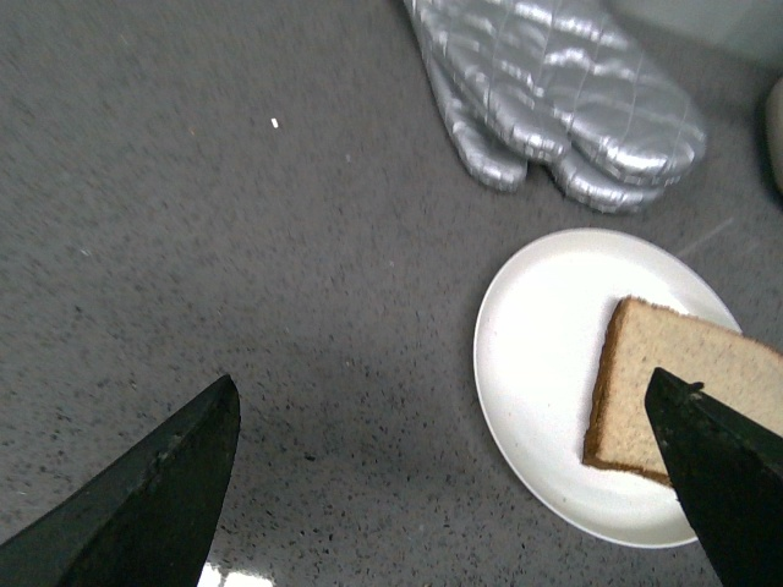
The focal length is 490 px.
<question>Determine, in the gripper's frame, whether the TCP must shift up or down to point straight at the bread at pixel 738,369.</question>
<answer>The gripper should go down.</answer>
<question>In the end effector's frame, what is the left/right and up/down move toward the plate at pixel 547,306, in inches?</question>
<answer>Shift 3.6 inches right and 3.7 inches down.</answer>
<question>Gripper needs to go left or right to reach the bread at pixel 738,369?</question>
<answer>My answer: right.</answer>
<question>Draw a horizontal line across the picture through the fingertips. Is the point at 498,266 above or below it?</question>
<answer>In the picture, the point at 498,266 is above the fingertips.</answer>
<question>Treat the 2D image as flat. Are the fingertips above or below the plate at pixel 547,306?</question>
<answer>The fingertips appear below the plate at pixel 547,306 in the 2D image.</answer>
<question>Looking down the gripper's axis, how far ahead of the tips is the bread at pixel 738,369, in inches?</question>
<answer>Roughly 6.3 inches.</answer>
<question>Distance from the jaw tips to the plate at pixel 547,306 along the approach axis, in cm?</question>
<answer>I'd say 19.3 centimeters.</answer>
